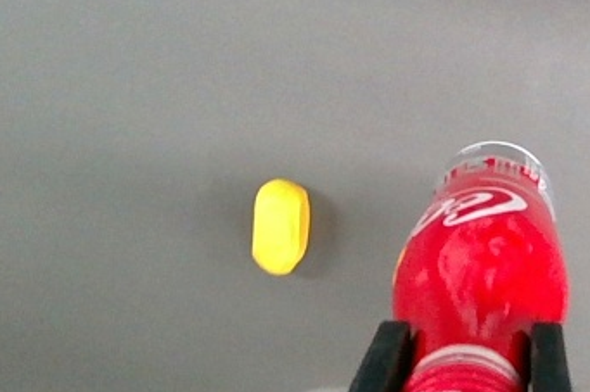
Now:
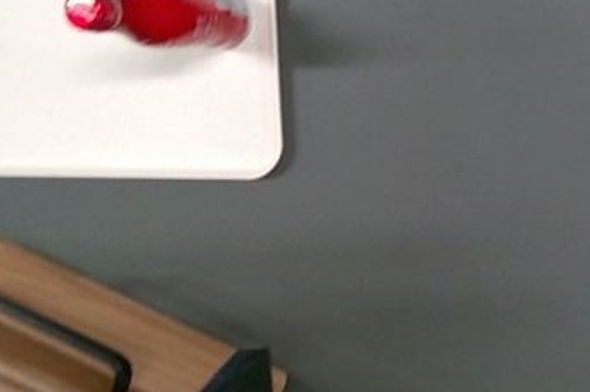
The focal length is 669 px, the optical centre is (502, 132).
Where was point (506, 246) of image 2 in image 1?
[36, 215]
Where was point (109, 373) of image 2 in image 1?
out of view
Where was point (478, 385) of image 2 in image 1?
out of view
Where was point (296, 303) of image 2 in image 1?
out of view
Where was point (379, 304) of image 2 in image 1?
out of view
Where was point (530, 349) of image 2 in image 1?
[35, 328]
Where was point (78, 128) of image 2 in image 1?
out of view
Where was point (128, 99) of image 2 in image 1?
out of view
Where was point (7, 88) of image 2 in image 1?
out of view
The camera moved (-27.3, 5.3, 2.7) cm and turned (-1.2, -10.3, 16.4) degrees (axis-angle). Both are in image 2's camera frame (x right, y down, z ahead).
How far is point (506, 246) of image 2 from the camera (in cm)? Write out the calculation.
Match in image 1: (36, 215)
Lens distortion: too large to triangulate
Depth ≈ 62.6 cm
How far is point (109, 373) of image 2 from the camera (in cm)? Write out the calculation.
Match in image 1: out of view, so can't triangulate
Depth ≈ 55.0 cm
